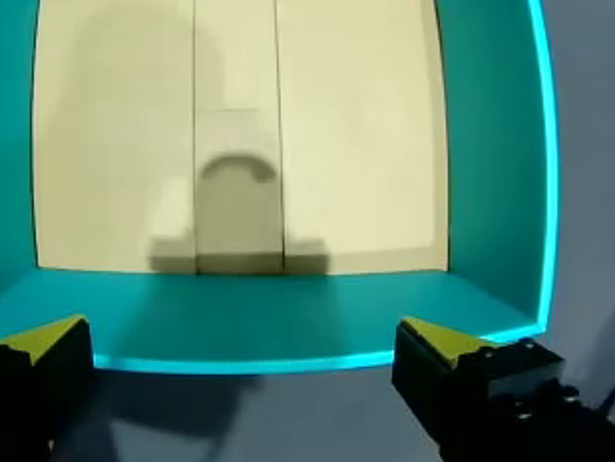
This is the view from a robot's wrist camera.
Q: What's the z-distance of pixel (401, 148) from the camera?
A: 340 millimeters.
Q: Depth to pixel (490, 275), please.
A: 291 millimeters.
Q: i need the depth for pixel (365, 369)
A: 371 millimeters.
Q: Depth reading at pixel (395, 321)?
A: 252 millimeters.
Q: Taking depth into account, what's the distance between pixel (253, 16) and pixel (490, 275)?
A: 272 millimeters.
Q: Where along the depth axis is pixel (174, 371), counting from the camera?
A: 200 millimeters.
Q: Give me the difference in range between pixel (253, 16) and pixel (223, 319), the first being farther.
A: 54 millimeters.
